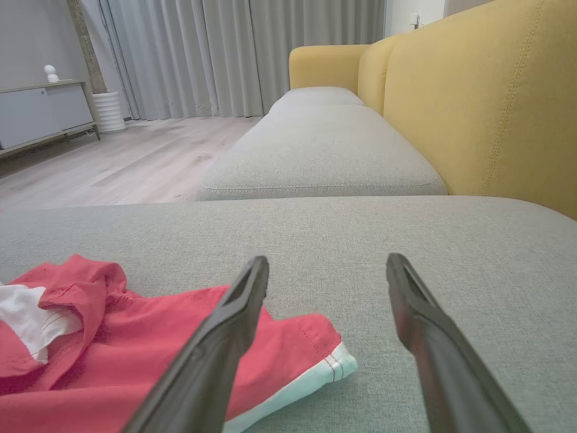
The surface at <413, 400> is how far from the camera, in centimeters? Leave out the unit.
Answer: 16.3
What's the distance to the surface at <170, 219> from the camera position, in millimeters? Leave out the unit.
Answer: 404
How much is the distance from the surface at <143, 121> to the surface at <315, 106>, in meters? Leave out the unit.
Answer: 2.988
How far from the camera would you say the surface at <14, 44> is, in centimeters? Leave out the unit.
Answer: 247.1
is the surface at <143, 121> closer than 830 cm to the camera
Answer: yes
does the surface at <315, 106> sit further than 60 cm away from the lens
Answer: yes
